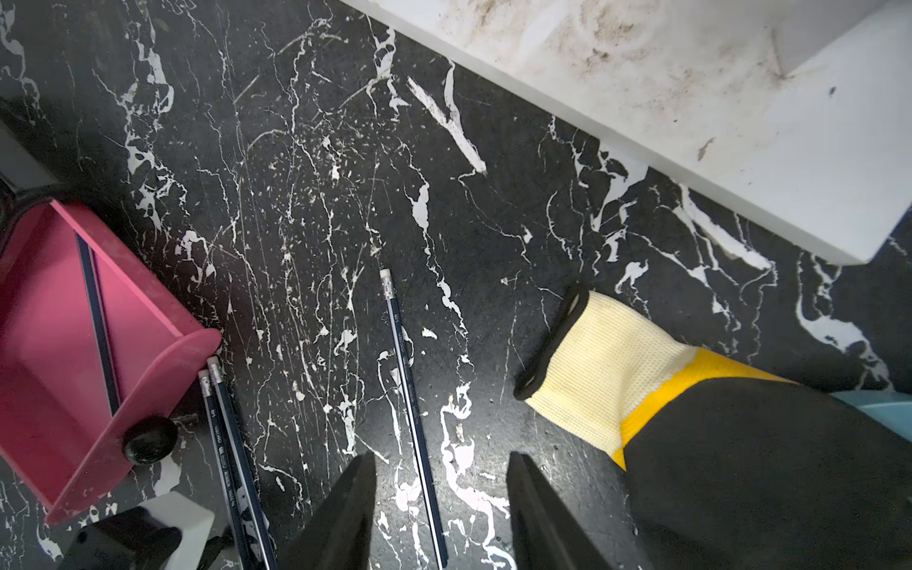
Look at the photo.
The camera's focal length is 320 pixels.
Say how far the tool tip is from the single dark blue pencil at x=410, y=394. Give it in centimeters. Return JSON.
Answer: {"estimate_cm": 12.1}
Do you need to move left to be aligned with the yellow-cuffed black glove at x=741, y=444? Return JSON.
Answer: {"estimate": false}
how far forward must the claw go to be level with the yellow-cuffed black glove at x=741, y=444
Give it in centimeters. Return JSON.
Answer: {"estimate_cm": 4.6}
